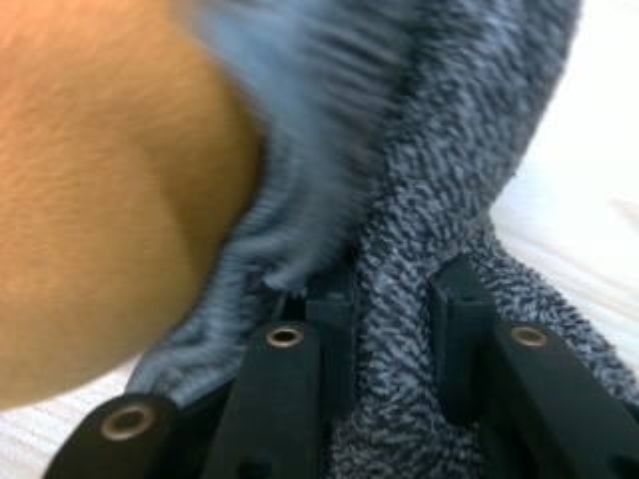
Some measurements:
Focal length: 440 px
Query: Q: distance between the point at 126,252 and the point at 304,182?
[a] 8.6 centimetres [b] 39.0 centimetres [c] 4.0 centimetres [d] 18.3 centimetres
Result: c
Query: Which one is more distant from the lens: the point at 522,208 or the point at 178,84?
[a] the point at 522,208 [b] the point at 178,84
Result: a
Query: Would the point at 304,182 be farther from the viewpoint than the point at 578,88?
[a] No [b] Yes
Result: a
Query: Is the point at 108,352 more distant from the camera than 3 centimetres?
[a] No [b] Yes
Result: b
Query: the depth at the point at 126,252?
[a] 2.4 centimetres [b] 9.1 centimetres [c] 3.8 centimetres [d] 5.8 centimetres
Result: b
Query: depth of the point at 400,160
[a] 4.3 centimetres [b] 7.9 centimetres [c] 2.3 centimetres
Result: b
